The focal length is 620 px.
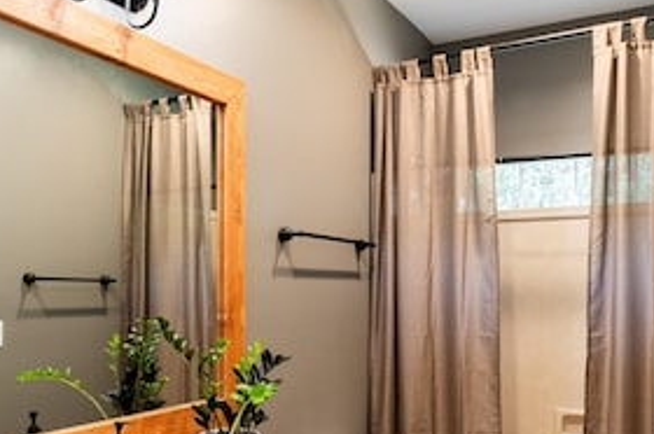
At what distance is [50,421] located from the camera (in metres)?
1.41

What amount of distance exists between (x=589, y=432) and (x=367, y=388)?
0.96 m

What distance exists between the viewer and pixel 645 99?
8.21 ft

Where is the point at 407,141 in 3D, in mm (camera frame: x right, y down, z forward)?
(365, -322, 2865)

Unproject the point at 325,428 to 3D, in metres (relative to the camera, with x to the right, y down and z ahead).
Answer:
(0.00, 0.86, 2.41)

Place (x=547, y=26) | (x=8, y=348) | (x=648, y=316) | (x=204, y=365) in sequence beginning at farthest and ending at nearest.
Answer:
1. (x=547, y=26)
2. (x=648, y=316)
3. (x=204, y=365)
4. (x=8, y=348)

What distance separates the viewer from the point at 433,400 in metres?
2.66

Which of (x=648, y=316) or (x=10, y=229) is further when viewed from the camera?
(x=648, y=316)

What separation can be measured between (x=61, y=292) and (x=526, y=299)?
2.42m

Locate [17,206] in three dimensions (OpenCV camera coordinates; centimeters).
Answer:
(-69, -1, 144)

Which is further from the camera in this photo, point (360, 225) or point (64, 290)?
point (360, 225)

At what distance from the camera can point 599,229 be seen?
249cm

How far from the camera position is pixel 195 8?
1998 millimetres

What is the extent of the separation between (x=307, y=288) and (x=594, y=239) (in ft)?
3.85

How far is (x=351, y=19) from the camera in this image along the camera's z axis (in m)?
2.83

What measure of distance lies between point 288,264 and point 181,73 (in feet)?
2.54

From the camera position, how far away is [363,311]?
110 inches

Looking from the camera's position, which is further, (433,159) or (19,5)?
(433,159)

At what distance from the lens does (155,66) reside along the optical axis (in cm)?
180

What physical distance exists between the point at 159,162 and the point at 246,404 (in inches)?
28.5

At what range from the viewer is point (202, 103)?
197 cm

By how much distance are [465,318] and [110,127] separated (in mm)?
1654

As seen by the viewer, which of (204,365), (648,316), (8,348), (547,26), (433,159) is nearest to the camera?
(8,348)
